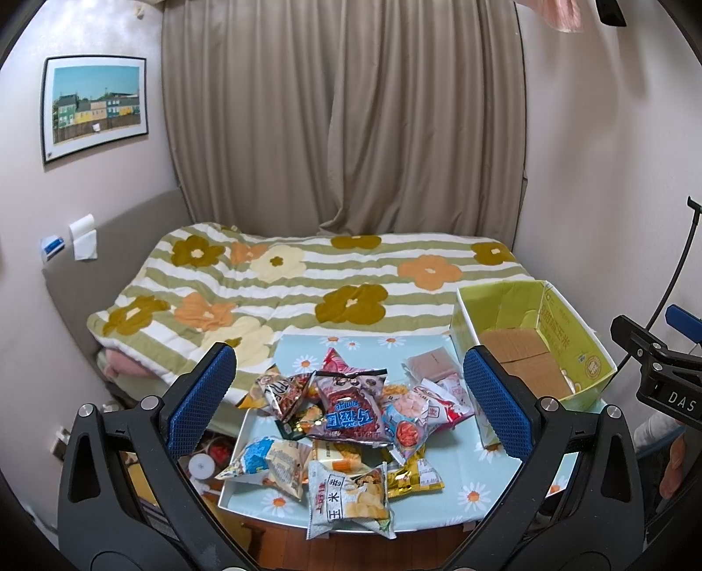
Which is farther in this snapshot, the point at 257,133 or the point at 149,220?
the point at 257,133

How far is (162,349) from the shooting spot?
69.5 cm

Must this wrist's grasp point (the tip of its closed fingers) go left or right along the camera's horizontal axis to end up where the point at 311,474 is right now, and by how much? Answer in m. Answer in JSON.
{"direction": "left", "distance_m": 0.053}

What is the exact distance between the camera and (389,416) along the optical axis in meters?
0.344

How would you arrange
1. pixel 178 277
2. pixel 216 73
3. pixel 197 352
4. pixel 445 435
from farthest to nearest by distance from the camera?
pixel 216 73 → pixel 178 277 → pixel 197 352 → pixel 445 435

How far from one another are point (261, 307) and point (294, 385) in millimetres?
639

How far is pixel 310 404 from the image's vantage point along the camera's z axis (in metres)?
0.441

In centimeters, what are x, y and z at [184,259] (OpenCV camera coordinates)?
(-83.4, -4.7, 117.0)

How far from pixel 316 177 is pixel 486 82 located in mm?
1187

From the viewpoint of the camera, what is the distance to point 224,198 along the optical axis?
5.343 feet

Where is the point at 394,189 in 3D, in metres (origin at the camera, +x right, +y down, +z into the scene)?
(0.256, -0.476, 1.559)

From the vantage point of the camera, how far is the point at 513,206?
1398 millimetres

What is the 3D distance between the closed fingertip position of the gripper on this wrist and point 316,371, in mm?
323

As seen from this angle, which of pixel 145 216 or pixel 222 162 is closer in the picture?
pixel 145 216

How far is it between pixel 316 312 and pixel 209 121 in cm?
133.7

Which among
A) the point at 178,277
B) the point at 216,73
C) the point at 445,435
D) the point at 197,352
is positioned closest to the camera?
the point at 445,435

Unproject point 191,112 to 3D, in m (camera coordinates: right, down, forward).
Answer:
(-0.995, -0.972, 1.255)

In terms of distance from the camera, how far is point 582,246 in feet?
2.823

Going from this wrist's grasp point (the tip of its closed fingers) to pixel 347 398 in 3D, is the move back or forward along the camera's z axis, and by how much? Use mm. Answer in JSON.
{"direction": "forward", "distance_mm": 211}

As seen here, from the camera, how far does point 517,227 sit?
1447 millimetres

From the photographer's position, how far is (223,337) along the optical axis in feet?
2.699

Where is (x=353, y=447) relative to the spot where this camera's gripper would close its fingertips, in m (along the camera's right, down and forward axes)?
(0.004, 0.221, 0.197)

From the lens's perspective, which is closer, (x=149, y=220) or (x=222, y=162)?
(x=149, y=220)

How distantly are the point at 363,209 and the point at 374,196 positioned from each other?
9.9cm

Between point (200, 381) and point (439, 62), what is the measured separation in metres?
1.644

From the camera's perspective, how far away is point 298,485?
27.3 cm

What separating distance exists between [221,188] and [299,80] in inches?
33.14
